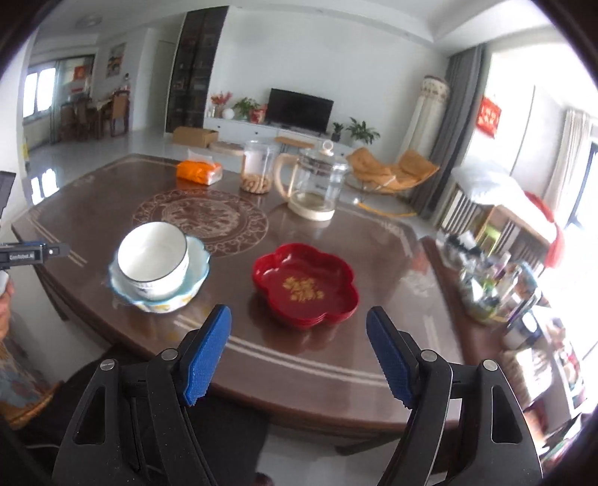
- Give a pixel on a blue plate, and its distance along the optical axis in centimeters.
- column 196, row 261, 35.8 centimetres
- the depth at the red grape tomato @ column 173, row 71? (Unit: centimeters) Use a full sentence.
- I don't see the red grape tomato anywhere in the frame.
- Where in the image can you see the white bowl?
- column 153, row 257
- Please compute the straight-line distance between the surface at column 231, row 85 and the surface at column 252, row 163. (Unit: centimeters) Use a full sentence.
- Between the surface at column 231, row 85 and the surface at column 252, row 163, the distance is 294.4 centimetres.
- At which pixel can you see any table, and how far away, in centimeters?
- column 336, row 359, 31.6 centimetres
